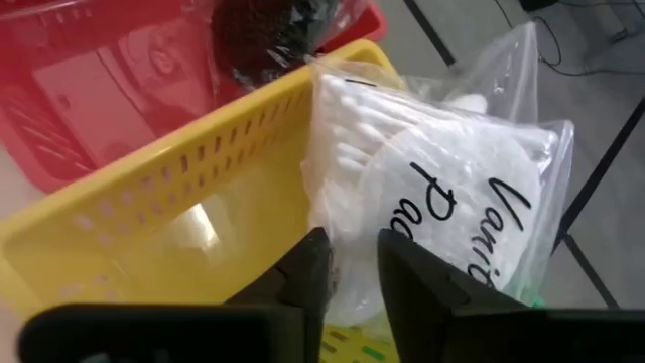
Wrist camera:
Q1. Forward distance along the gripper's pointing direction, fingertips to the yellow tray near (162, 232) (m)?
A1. Roughly 0.032 m

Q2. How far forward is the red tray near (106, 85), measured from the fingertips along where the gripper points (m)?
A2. Roughly 0.063 m

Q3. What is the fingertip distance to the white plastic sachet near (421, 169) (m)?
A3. Roughly 0.031 m

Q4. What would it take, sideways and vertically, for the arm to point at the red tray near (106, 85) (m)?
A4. Left: 0.112 m, up: 0.045 m

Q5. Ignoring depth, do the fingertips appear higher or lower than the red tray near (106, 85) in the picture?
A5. Lower

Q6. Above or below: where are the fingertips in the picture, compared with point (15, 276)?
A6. Above

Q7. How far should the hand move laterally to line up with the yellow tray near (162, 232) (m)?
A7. Left: 0.081 m

